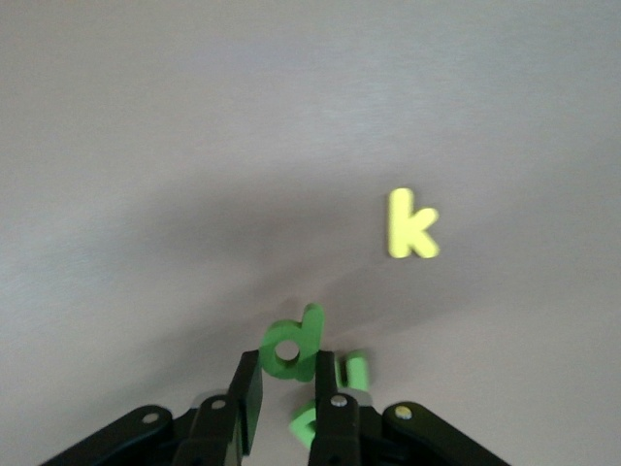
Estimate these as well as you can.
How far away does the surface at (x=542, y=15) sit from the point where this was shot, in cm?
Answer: 16.6
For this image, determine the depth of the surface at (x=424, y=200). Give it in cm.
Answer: 18.0
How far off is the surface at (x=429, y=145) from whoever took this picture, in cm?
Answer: 17.6
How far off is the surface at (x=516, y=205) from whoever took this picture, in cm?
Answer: 18.0
